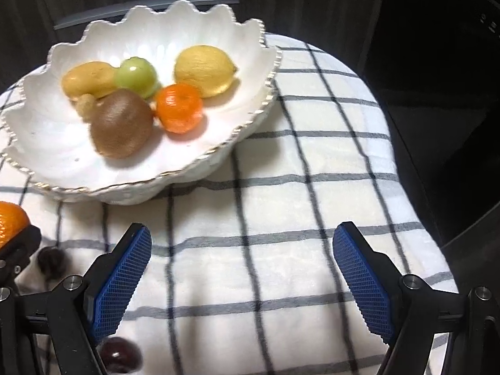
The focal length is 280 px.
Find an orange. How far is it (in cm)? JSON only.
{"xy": [178, 103], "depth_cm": 23.8}
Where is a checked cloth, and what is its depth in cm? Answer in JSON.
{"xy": [243, 318], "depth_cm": 16.4}
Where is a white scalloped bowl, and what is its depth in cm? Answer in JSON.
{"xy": [52, 148], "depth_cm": 24.1}
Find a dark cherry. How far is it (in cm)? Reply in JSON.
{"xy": [52, 259], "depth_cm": 16.5}
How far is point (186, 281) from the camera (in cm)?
18.2
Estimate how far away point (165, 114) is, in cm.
23.8
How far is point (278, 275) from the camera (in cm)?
18.3
